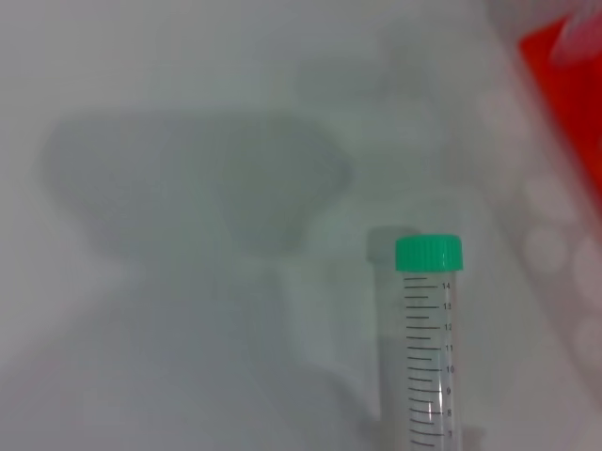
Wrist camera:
By my estimate, pixel (179, 308) is 19.0 centimetres from the camera.
Pixel (571, 176) sits 21.3 centimetres from the camera.
The image puts pixel (74, 436) at a depth of 18.2 centimetres.
A straight line from pixel (528, 56) to pixel (179, 308) would be 15.5 centimetres long.
Along the camera's viewing axis, pixel (168, 317) is 19.0 centimetres out.
The image puts pixel (528, 90) at a depth of 21.6 centimetres.
From the lens, pixel (528, 56) is about 21.3 centimetres away.
The depth at pixel (186, 191) is 19.5 centimetres.
